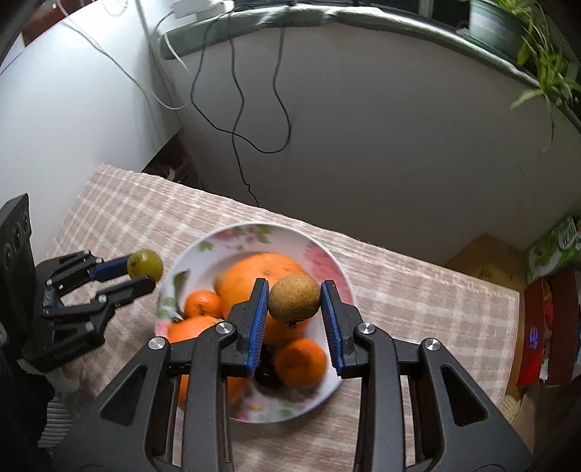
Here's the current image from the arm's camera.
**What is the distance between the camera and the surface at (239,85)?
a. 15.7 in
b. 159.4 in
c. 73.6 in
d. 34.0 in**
a.

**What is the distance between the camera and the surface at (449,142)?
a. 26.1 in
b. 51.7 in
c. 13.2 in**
c.

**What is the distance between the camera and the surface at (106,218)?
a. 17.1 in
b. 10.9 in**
b.

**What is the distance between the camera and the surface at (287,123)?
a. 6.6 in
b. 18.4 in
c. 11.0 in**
b.

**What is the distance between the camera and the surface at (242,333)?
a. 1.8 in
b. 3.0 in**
b.

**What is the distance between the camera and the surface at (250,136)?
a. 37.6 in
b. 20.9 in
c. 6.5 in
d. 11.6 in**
b.

